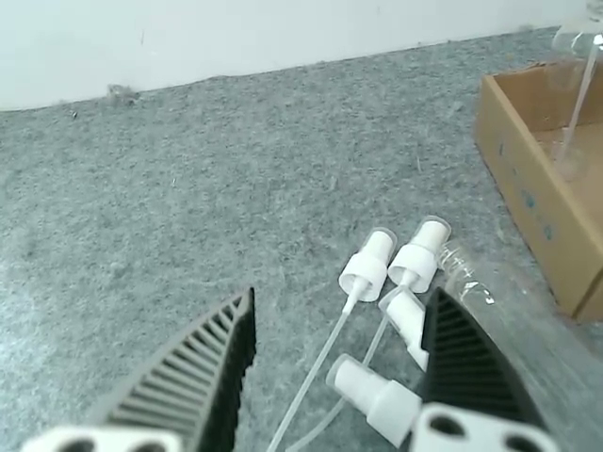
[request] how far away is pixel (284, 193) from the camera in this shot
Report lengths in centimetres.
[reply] I'd estimate 31.3 centimetres.
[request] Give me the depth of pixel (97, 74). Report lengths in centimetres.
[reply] Estimated at 44.4 centimetres.
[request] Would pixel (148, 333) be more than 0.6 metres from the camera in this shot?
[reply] no
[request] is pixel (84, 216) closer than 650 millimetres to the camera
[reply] yes
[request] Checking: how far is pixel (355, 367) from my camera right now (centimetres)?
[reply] It's about 20.0 centimetres away.
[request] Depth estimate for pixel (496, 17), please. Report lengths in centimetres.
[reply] Looks like 42.1 centimetres.
